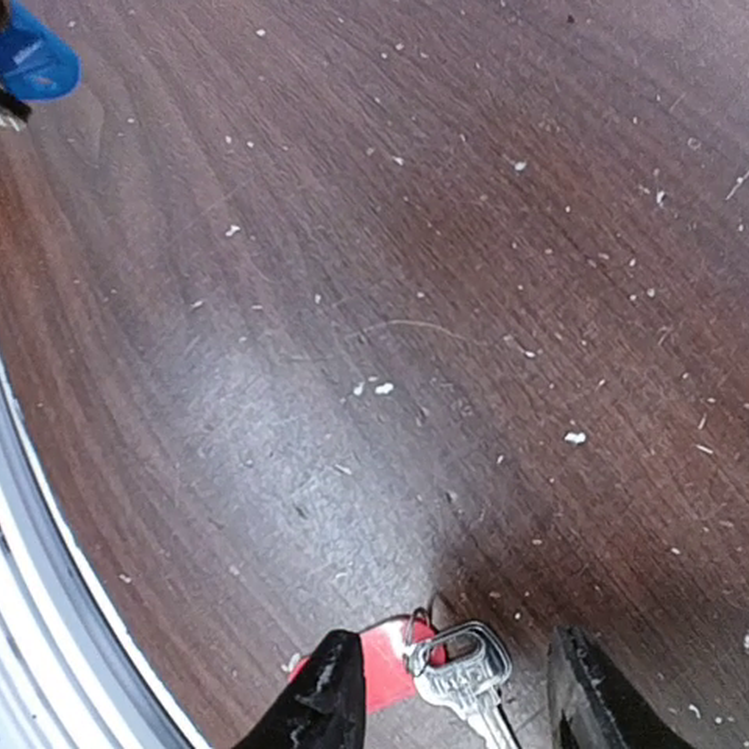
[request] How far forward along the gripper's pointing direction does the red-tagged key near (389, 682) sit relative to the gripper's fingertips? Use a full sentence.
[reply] Only counting the approach direction, the red-tagged key near (389, 682) is forward of the fingertip plane by 2.0 cm.
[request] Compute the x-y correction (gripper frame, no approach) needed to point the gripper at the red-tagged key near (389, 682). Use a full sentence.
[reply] The alignment correction needed for the red-tagged key near (389, 682) in the tool frame is 1.7 cm left and 4.2 cm down.
